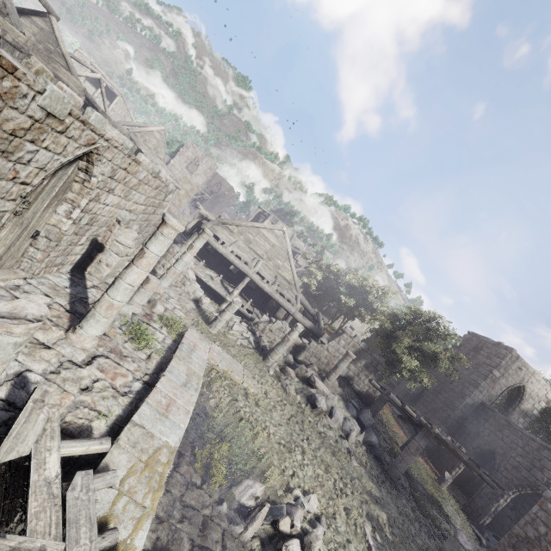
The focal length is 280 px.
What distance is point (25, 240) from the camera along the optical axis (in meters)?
7.09

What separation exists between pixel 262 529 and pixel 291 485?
88.4 inches

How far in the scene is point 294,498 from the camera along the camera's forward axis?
8.33 metres

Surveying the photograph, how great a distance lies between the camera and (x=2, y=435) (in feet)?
14.3

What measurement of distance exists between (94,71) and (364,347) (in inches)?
1585

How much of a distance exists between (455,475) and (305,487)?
56.5ft

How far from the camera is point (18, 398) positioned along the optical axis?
4953mm

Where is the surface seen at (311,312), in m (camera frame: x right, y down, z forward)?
(2.89, 3.02, 22.25)

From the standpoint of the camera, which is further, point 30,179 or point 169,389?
point 169,389

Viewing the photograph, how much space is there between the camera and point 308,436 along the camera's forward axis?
37.1ft

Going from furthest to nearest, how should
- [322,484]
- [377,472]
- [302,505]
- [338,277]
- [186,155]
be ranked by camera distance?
[186,155], [338,277], [377,472], [322,484], [302,505]

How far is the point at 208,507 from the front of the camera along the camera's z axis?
6223 millimetres

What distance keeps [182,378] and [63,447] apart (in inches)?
160

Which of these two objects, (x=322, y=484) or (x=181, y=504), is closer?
(x=181, y=504)

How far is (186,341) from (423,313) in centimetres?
1613

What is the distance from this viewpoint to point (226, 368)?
1154cm

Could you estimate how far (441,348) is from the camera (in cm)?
1694

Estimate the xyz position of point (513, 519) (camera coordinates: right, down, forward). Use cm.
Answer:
(1553, 1592, 1797)

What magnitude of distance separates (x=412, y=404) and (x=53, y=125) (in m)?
30.7

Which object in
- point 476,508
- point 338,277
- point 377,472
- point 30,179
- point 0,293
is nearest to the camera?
point 30,179

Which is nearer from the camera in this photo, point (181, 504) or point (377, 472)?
point (181, 504)

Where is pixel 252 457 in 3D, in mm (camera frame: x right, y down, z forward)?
(-710, 5670, 8578)

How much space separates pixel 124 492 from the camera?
4637mm
